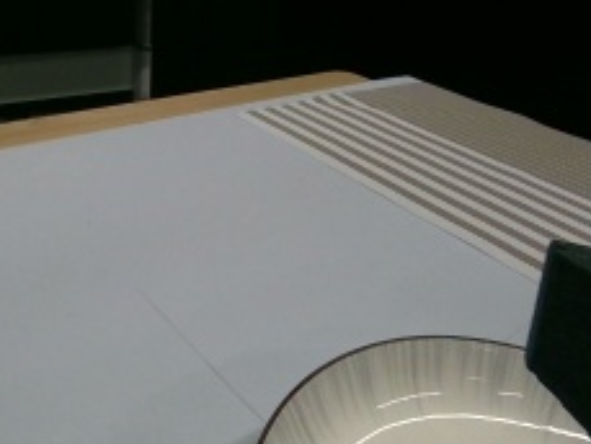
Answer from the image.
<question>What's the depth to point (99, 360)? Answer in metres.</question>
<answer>Around 0.253 metres.</answer>
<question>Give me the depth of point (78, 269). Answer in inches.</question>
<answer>Around 12.1 inches.</answer>
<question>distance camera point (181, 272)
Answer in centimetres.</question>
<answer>Around 32.3 centimetres.</answer>
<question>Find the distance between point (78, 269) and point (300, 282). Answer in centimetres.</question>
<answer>Around 13.0 centimetres.</answer>
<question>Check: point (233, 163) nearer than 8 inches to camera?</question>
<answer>Nope.</answer>
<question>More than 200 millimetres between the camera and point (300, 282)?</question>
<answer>Yep.</answer>
